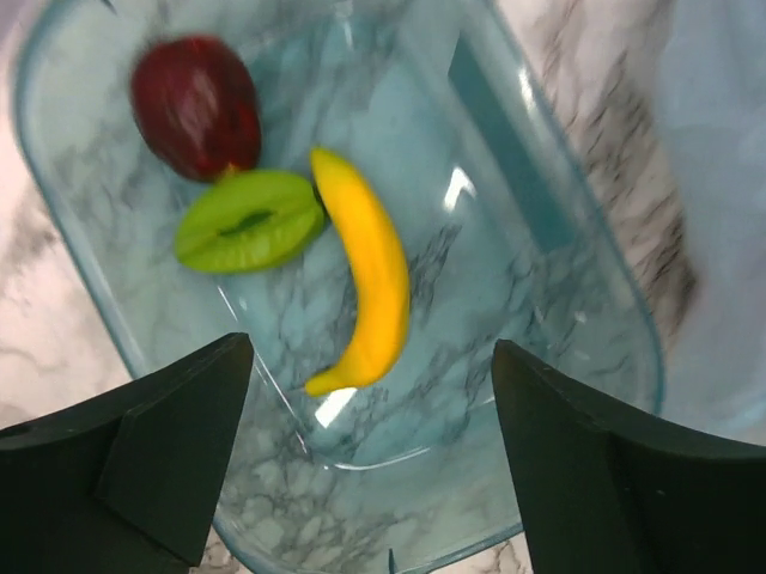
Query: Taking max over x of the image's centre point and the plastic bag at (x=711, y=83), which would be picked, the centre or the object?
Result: the object
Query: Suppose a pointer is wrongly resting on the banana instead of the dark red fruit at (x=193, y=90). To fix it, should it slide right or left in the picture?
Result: left
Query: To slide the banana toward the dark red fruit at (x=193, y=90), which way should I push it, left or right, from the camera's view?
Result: left
